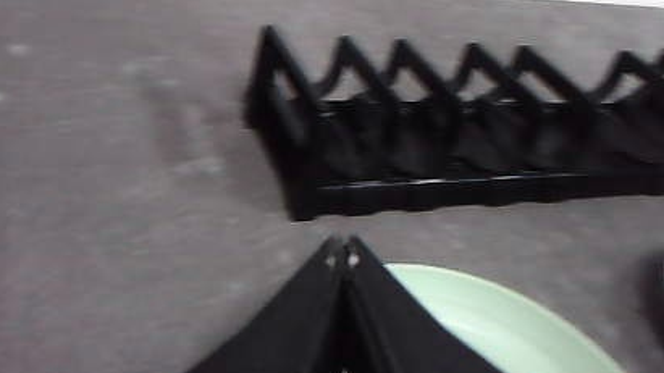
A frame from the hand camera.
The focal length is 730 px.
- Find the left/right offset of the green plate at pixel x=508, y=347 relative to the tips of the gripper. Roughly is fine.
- right 3 inches
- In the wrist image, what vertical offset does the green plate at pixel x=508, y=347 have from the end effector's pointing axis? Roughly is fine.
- down 7 inches
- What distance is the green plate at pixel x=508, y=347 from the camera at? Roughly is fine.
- 15 inches
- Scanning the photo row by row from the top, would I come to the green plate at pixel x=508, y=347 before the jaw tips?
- no
